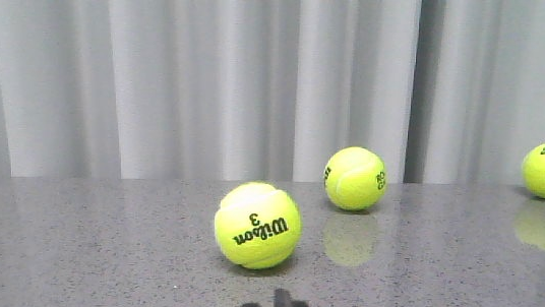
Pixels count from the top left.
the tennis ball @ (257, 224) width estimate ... 64 mm
